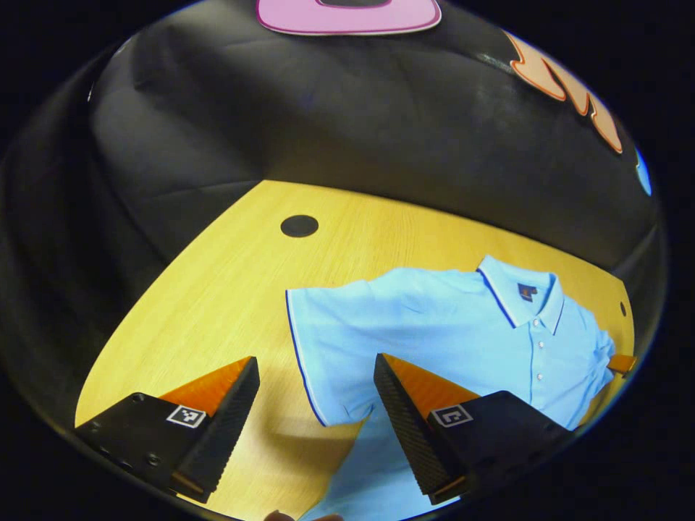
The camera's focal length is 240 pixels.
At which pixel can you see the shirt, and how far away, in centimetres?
(435, 325), 21.2 centimetres
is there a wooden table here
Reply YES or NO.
YES.
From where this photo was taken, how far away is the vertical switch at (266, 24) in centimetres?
Not in view.
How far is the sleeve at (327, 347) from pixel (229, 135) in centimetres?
Around 38.6 centimetres.
